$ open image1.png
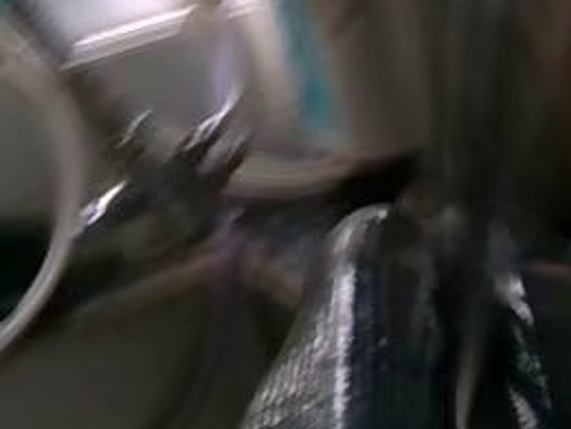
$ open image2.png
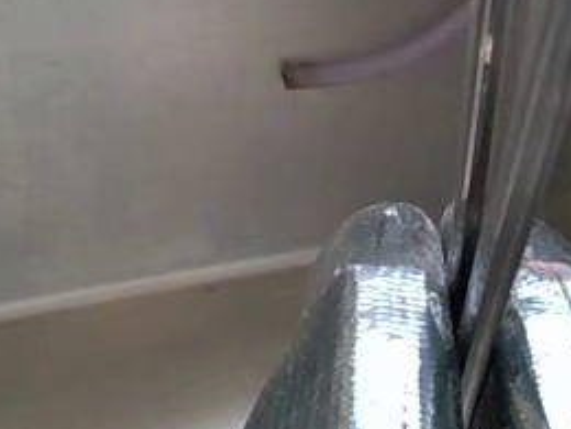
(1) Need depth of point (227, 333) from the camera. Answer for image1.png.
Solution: ~53.1 cm
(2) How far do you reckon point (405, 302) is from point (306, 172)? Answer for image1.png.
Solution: ~44.4 cm
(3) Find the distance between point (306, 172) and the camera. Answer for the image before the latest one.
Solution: ~51.4 cm
